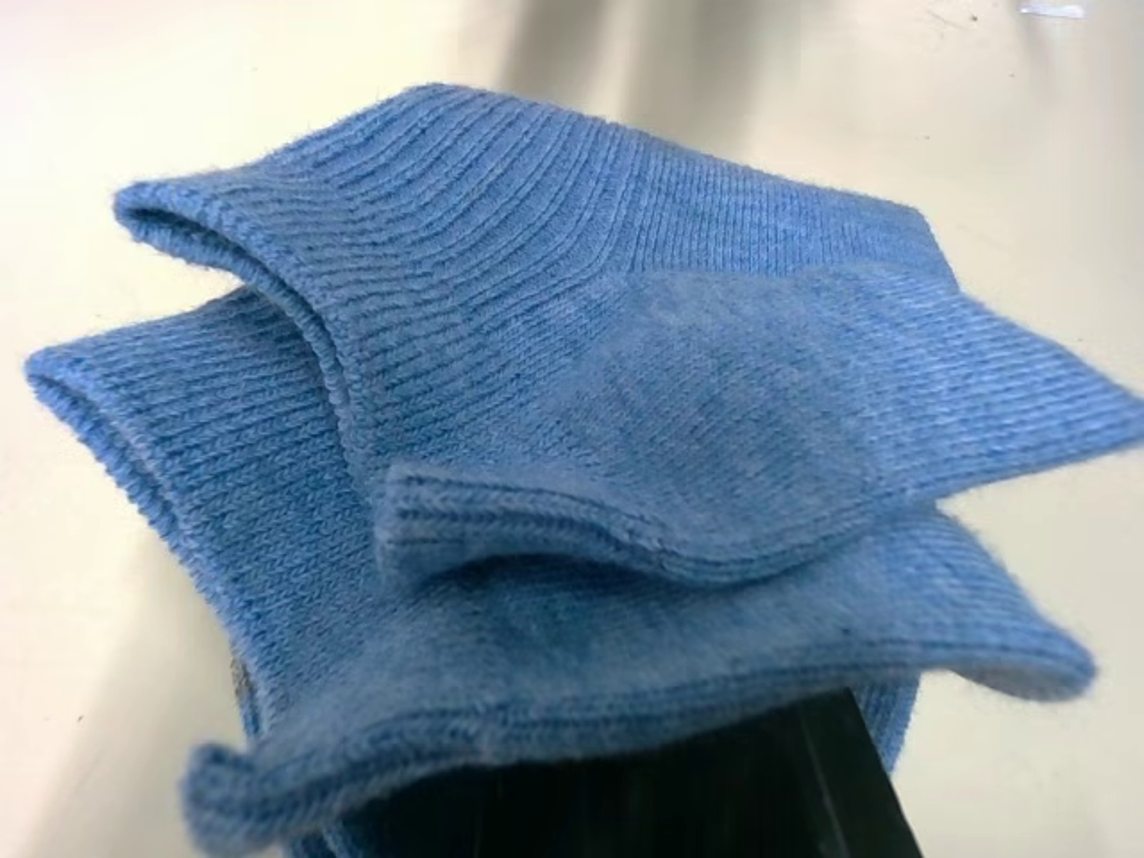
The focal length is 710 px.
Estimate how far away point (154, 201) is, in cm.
6.3
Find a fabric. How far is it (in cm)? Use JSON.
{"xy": [569, 428], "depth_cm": 7.2}
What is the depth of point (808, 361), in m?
0.07
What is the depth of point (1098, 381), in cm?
6.4
